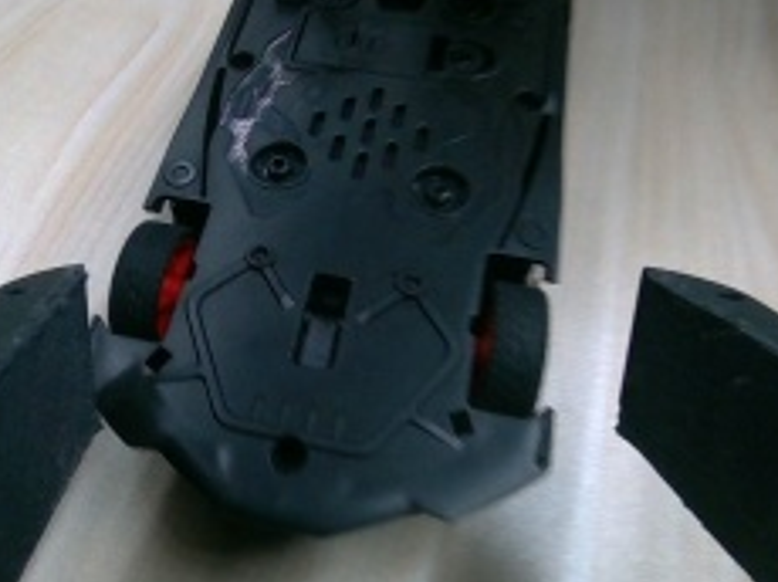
### The small wheel at [157, 255] is how far from the camera?
[1] 0.05 m
[2] 0.10 m
[3] 0.07 m
[2] 0.10 m

